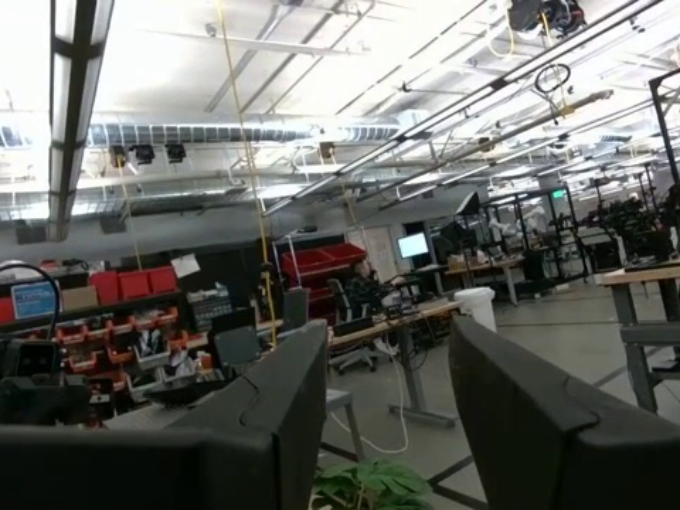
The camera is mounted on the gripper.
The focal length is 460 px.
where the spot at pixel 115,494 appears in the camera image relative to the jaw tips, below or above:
below
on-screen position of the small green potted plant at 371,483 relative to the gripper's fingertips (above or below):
below
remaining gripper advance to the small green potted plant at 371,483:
17.5 cm
